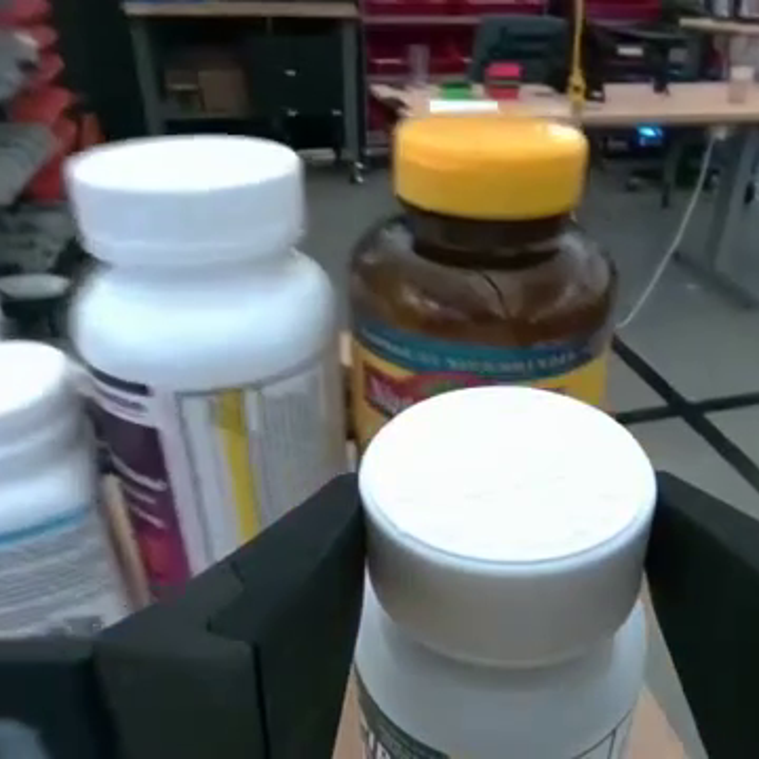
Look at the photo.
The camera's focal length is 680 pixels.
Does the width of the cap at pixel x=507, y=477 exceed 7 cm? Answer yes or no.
No

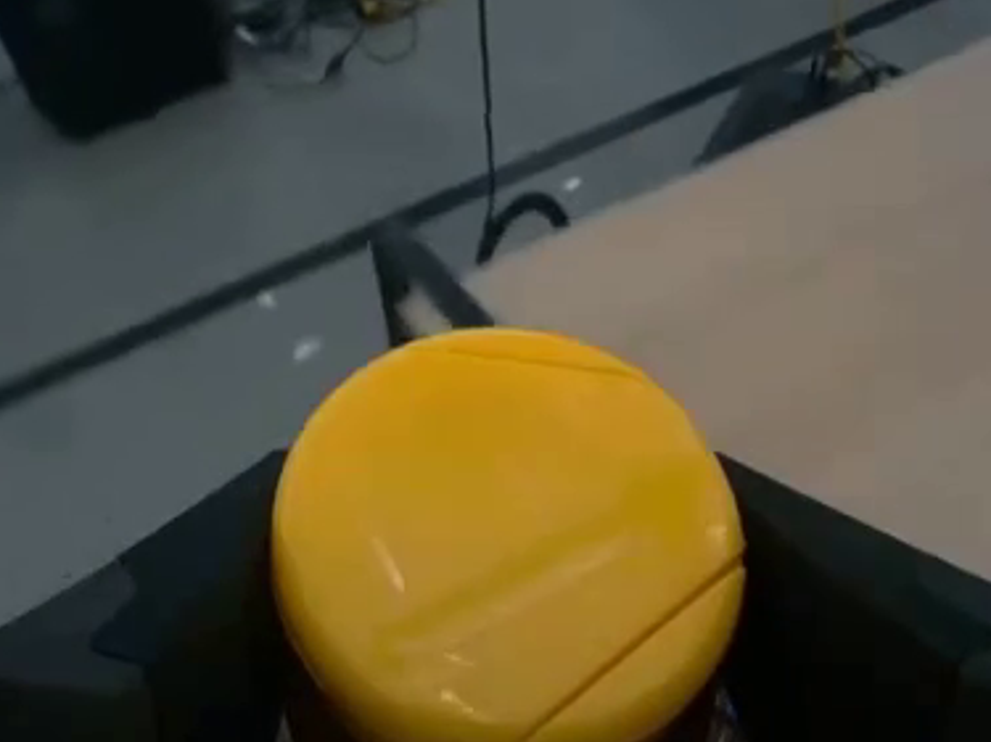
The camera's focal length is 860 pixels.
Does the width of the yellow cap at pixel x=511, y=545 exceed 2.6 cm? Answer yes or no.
Yes

